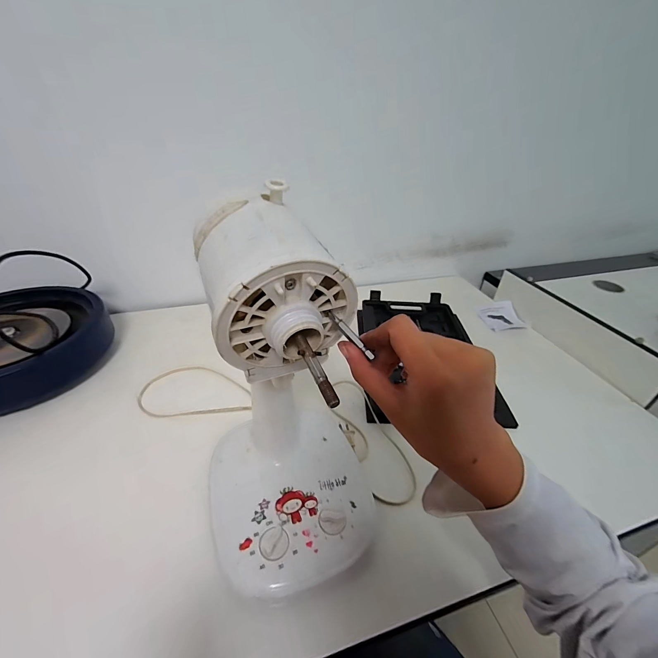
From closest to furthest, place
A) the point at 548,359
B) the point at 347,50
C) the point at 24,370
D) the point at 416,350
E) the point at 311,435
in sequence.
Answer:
1. the point at 416,350
2. the point at 311,435
3. the point at 24,370
4. the point at 347,50
5. the point at 548,359

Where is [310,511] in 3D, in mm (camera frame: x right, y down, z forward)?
(-21, 207, 361)

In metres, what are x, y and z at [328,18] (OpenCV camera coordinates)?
(0.000, -0.607, 0.621)

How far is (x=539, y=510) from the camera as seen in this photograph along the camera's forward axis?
0.735ft

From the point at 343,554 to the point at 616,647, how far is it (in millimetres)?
215

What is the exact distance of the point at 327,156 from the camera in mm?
773

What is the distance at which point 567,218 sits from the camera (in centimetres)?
111.7

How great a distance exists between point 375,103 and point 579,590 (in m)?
0.83

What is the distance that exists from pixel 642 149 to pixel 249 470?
1148 mm

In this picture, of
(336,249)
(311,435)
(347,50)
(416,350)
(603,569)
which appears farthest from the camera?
(336,249)

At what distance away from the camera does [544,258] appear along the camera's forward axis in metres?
1.32

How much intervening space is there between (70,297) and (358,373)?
2.386 ft

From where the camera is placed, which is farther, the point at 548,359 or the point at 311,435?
the point at 548,359

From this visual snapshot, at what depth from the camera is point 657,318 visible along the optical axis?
789mm

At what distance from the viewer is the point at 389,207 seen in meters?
0.83

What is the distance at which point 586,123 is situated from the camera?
3.025 ft

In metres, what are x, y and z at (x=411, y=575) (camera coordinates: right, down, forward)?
(0.098, 0.293, 0.376)

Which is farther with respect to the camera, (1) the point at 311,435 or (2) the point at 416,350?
(1) the point at 311,435

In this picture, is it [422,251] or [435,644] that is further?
[422,251]

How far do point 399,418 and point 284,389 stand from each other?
0.23m

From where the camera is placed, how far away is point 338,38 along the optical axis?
640 mm

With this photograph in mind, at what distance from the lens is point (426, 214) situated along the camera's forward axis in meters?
0.85
